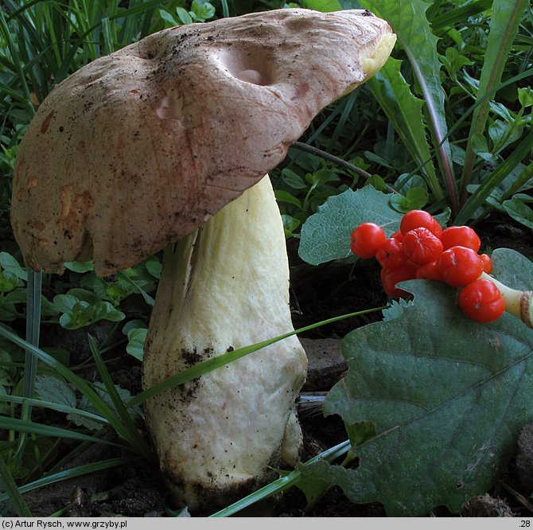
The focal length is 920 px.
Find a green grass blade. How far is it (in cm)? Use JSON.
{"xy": [227, 359], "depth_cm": 21.2}
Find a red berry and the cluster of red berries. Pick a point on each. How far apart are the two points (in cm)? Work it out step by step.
Red berry: at (481, 301), depth ≈ 20.1 cm
Cluster of red berries: at (433, 261), depth ≈ 20.6 cm
Gap in the image plane ≈ 1.3 cm
Depth gap = 20.6 − 20.1 = 0.5 cm
Straight-line distance = √(gap in the image plane² + depth gap²) = √(1.3² + 0.5²) = 1.4 cm
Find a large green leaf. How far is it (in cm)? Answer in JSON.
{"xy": [343, 223], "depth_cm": 26.0}
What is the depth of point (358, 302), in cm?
28.6
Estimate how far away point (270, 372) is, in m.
0.222
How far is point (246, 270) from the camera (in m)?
0.226
